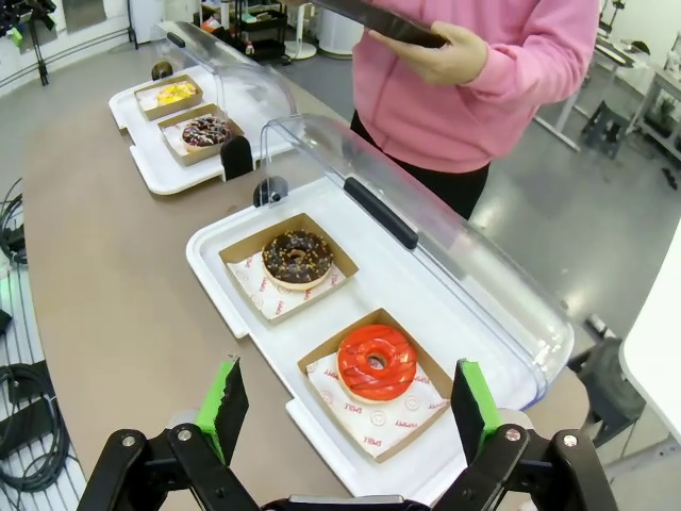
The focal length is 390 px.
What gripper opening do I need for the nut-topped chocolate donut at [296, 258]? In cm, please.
~9.2 cm
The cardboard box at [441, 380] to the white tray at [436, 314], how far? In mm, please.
~105 mm
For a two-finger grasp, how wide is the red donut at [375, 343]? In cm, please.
~8.9 cm
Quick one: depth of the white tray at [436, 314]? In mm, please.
~509 mm
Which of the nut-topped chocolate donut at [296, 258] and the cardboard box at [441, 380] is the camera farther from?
the nut-topped chocolate donut
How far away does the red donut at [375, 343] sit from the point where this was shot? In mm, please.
~432 mm
